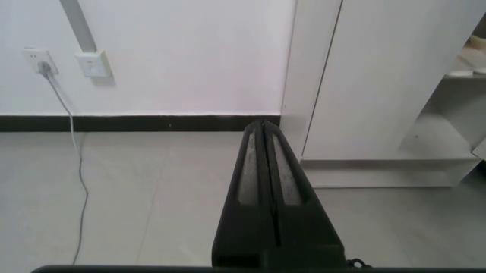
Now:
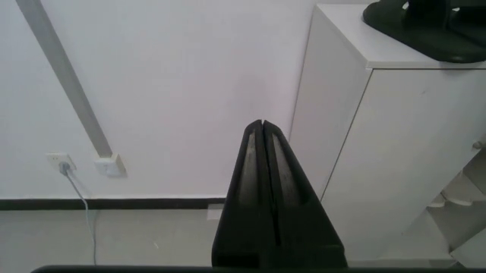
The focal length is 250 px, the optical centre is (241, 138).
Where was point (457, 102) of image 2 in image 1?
out of view
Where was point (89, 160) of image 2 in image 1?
[72, 59]
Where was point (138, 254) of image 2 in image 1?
[127, 170]
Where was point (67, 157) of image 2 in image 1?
[47, 54]
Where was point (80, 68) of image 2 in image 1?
out of view
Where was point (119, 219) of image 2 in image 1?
[108, 140]
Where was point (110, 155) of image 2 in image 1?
[94, 51]
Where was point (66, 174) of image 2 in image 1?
[47, 78]
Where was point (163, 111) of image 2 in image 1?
out of view
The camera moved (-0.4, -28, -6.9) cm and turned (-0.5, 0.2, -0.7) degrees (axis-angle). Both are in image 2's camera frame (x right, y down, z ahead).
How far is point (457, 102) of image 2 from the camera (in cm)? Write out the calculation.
In image 1: out of view, so can't triangulate
Estimated depth ≈ 31.7 cm
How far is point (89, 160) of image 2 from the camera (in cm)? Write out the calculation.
In image 1: (72, 59)
Lens distortion: small
Without the rotation = (72, 59) rotated by (0.5, -0.2, 0.7) degrees = (71, 54)
Shift in y = 54 − 160 = -106 px
Pixels from centre = 54 − 138 = -84 px
Depth = (focal length × move down − pixels from centre × move ahead) / shift = (250 × (-28) − (-84) × (-6.9)) / (-106) = (-7000 − 579.6) / (-106) = -7579.6 / (-106) = 71.5 cm
